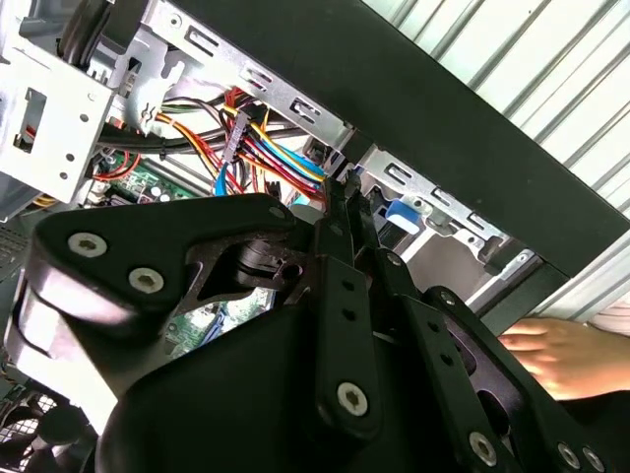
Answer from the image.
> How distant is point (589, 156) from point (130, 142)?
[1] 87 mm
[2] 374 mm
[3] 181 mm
[2] 374 mm
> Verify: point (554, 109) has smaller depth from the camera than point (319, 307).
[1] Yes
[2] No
[2] No
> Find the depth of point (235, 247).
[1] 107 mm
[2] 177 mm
[1] 107 mm
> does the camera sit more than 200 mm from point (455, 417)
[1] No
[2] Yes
[1] No
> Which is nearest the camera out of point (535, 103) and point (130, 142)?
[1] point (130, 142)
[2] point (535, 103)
[1] point (130, 142)
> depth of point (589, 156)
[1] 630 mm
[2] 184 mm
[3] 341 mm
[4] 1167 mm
[3] 341 mm
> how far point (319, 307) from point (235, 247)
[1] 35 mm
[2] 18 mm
[1] 35 mm
